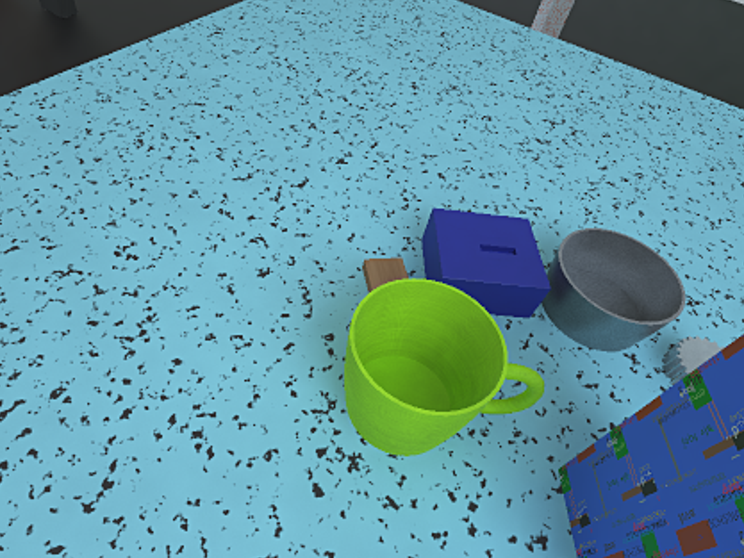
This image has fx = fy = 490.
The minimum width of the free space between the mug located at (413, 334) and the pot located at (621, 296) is 9.5 cm.
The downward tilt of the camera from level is 49°.
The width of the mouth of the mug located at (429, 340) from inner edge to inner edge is 8.8 cm.
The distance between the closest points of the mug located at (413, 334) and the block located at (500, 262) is 4.6 cm.
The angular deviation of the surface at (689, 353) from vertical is 88°.
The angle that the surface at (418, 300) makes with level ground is 87°.
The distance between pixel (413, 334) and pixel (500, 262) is 10.0 cm.
